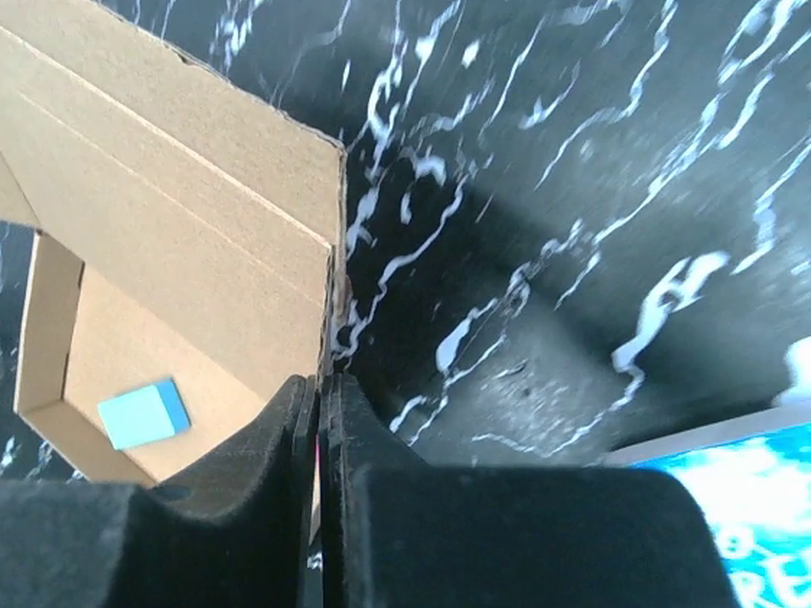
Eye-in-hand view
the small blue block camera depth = 33.1 cm
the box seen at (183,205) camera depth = 18.9 cm
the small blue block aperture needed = 3.2 cm
